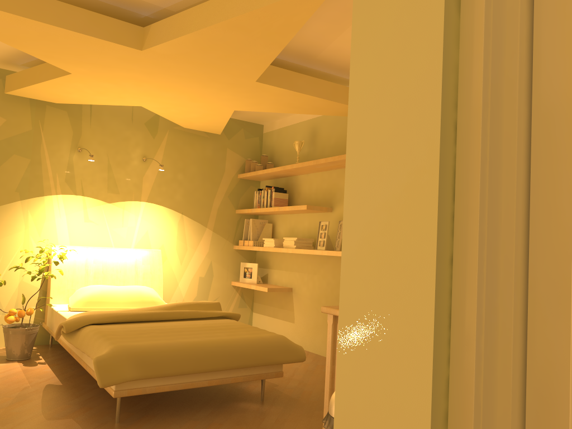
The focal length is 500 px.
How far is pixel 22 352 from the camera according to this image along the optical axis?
3.84 m

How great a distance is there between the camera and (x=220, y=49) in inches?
118

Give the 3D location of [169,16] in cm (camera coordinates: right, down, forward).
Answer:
(-74, -125, 313)

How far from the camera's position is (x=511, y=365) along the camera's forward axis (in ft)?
3.77

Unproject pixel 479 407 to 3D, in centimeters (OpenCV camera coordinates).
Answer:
(44, 44, 114)

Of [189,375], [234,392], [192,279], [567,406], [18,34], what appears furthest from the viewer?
[192,279]

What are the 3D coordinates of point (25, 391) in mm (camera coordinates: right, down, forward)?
(-1621, 1105, 3087)

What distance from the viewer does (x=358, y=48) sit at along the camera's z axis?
4.81ft

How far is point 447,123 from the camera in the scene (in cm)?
121

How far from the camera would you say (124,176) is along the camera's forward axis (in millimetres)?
4876

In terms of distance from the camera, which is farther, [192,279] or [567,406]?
[192,279]

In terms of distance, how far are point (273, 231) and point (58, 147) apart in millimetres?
2291

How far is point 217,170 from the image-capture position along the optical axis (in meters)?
5.45

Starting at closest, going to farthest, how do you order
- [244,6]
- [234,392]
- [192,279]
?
[244,6]
[234,392]
[192,279]

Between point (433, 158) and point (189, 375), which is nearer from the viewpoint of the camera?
point (433, 158)

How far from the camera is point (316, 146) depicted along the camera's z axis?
194 inches

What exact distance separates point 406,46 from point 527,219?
54 centimetres

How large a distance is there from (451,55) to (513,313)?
2.09 feet

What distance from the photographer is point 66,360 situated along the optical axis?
392 cm

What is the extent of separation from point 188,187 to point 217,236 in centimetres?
62

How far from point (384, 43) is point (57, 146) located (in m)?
3.95

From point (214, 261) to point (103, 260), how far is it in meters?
1.20

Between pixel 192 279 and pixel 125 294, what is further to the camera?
pixel 192 279
